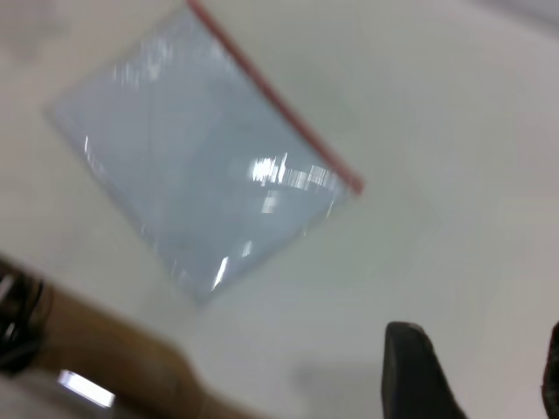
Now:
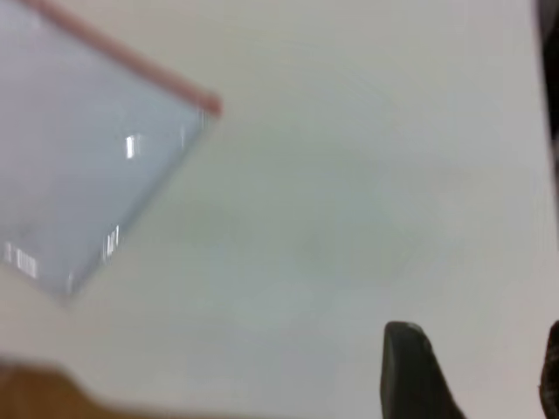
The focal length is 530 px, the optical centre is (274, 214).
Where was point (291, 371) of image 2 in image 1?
out of view
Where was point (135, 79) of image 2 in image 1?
[303, 133]
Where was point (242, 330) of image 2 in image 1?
[322, 386]
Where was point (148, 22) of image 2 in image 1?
[330, 78]
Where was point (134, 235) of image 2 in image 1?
[263, 276]
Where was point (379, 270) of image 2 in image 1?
[454, 379]
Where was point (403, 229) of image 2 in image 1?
[490, 350]
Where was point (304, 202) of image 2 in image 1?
[410, 295]
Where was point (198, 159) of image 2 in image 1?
[333, 225]
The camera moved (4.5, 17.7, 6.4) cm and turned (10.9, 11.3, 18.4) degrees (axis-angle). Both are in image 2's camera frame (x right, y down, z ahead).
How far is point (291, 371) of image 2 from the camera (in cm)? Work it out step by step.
Match in image 1: out of view, so can't triangulate
Depth by eye ≈ 45.6 cm
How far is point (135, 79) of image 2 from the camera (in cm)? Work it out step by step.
Match in image 1: (303, 133)
Lens distortion: small
With the camera's turn undone = (303, 133) rotated by (-10.9, -11.3, -18.4) degrees = (189, 244)
Shift in y = 244 - 79 = 165 px
Pixels from centre = 244 - 214 = 30 px
Depth = (focal length · move down - pixels from centre · move ahead) / shift = (530 · 17.7 - 30 · 6.4) / 165 = (9381 - 192) / 165 = 9189 / 165 = 55.7 cm
